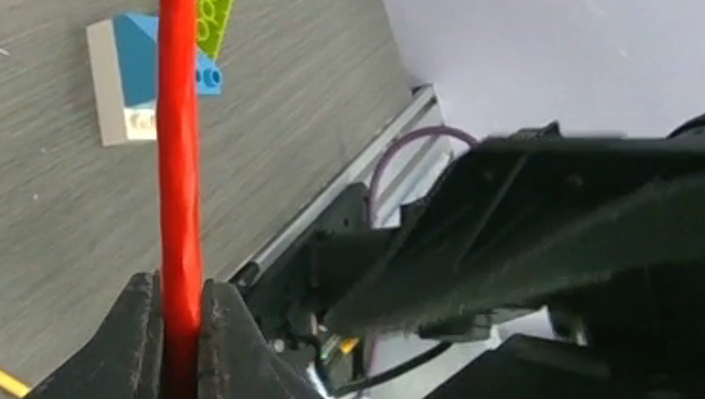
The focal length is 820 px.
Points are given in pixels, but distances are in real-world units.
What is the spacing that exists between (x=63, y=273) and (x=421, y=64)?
497mm

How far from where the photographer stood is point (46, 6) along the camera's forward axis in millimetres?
385

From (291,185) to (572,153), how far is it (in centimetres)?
35.6

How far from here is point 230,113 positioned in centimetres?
52.0

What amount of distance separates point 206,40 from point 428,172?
1.159 feet

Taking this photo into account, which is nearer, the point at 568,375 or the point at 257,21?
the point at 568,375

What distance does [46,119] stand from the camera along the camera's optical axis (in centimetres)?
37.6

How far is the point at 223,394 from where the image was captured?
3.38 inches

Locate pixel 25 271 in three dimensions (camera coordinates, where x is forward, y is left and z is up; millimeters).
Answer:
(354, 149, -34)

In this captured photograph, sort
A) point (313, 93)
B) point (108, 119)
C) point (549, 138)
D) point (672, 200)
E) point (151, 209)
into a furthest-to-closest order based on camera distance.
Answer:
point (313, 93)
point (151, 209)
point (108, 119)
point (549, 138)
point (672, 200)

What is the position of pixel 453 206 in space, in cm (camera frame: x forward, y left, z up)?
(25.1, -2.8, -0.2)

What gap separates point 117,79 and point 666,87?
0.507 metres

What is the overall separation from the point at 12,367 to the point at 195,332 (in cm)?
27.1

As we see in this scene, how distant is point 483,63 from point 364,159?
0.176 meters

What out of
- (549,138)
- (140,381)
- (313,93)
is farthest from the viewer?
(313,93)

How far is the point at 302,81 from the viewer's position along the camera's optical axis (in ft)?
2.001

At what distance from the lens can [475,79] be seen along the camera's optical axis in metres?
0.790

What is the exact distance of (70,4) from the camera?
400 millimetres

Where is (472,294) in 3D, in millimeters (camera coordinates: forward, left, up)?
(219, -29, -24)

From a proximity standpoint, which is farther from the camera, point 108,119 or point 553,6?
point 553,6

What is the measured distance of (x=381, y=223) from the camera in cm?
68.6

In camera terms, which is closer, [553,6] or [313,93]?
[313,93]

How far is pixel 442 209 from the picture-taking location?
251mm
